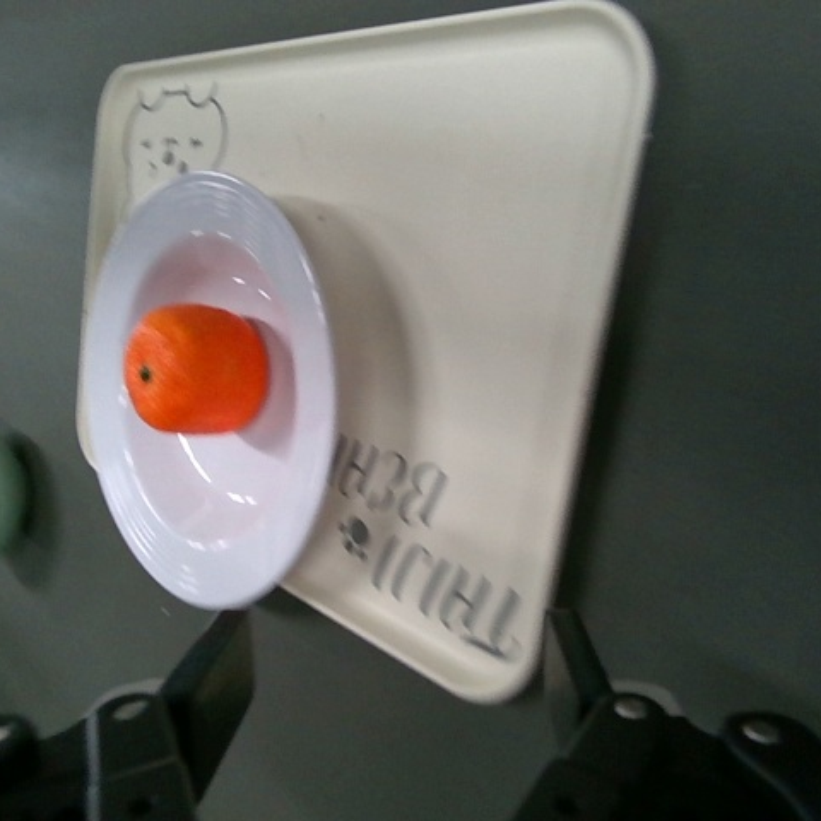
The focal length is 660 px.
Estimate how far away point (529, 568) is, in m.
0.259
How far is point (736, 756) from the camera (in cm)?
9.7
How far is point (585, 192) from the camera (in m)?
0.239
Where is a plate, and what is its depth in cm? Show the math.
Position in the image: (245, 549)
Edge pixels: (206, 173), (206, 608)
Span in pixels = 608 - 173 = 435 px
True span ≈ 21.6 cm
Distance = focal length * true span / span in pixels = 660 * 21.6 / 435 = 32.8 cm
